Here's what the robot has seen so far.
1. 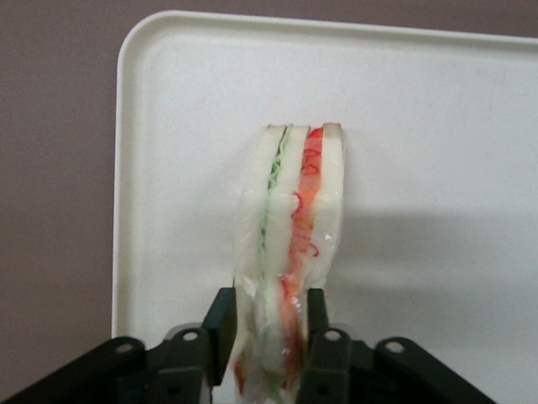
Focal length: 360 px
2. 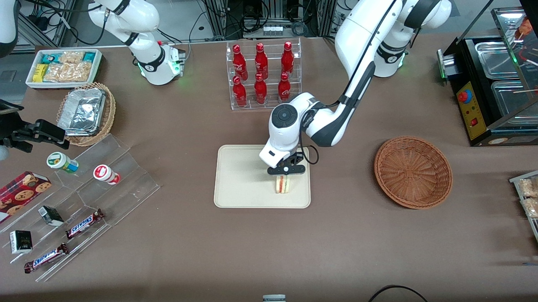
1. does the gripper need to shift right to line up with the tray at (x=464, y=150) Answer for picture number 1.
yes
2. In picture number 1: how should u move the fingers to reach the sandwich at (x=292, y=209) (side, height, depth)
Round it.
right by 1 centimeter, then up by 5 centimeters, then forward by 0 centimeters
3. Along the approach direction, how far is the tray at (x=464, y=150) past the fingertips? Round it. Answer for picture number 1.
7 centimeters
